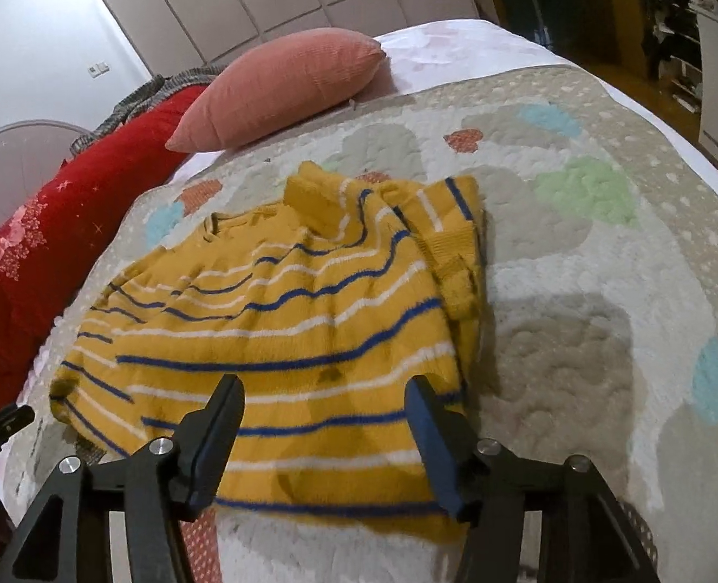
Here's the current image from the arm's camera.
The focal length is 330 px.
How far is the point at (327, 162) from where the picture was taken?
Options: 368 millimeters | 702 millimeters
368 millimeters
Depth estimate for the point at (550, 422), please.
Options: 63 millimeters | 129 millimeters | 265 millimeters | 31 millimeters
129 millimeters
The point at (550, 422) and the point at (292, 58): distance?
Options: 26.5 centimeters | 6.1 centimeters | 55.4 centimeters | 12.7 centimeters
55.4 centimeters
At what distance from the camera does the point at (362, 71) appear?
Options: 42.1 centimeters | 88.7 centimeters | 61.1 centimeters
42.1 centimeters
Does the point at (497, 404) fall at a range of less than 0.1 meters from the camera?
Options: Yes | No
No
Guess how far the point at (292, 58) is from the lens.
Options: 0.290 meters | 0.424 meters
0.424 meters
